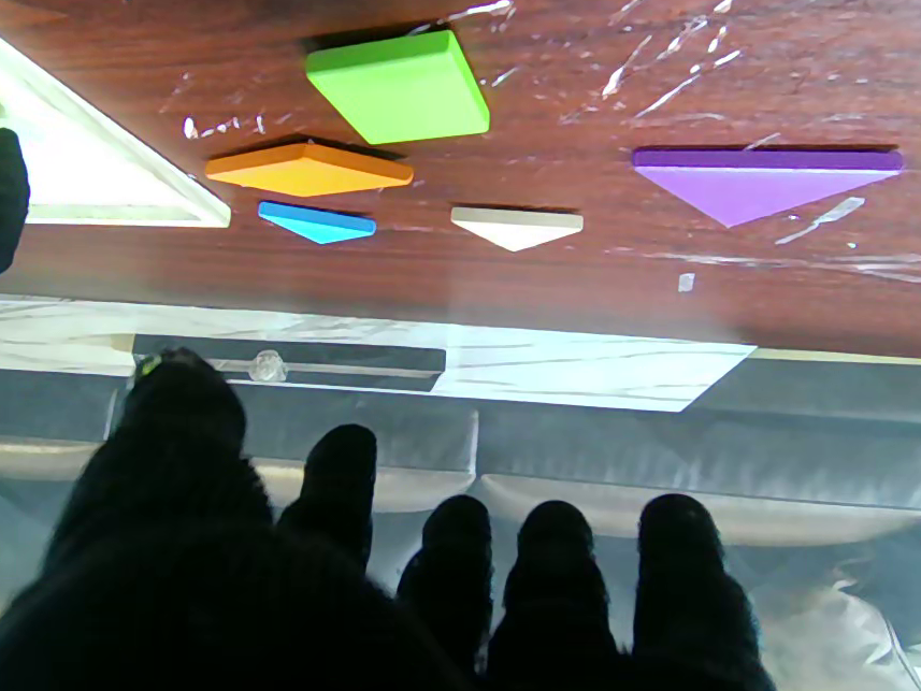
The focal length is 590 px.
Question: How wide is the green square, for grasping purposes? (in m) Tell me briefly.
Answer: From the image, the width of the green square is estimated at 0.05m.

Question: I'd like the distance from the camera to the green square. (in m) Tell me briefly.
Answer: The green square is at a depth of 0.19m.

